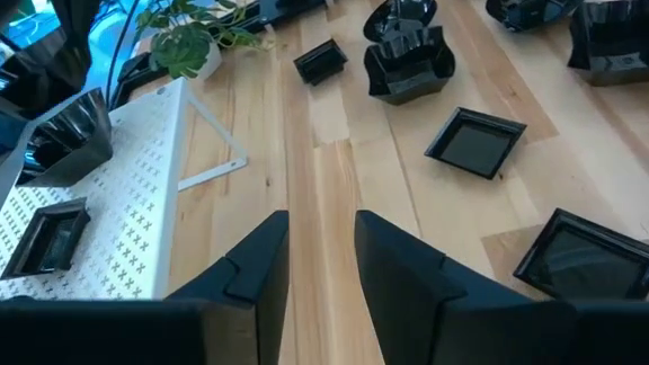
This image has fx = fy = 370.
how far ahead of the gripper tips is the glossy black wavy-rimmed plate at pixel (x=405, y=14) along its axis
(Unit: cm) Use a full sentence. In the pointing direction, the distance still to close between the jaws and the glossy black wavy-rimmed plate at pixel (x=405, y=14) is 38.4 cm.
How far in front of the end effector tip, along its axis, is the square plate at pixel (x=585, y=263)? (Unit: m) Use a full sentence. Depth-wise, along the approach, the square plate at pixel (x=585, y=263) lies in front of the fingers by 0.113 m.
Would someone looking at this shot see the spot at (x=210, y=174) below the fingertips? No.
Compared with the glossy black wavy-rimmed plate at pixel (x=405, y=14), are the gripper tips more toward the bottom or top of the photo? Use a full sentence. The gripper tips are closer to the bottom edge than the glossy black wavy-rimmed plate at pixel (x=405, y=14).
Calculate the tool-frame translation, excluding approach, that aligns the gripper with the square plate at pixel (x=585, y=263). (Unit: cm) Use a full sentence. The sideways and vertical offset from the gripper's axis to the square plate at pixel (x=585, y=263) is 19.0 cm to the right and 9.1 cm down.
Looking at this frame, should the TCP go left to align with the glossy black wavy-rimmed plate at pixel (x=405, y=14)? No
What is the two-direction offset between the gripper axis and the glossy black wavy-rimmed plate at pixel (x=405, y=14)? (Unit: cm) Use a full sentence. Aligning the claw with the glossy black wavy-rimmed plate at pixel (x=405, y=14) in the gripper's frame takes 12.8 cm to the right and 7.9 cm up.
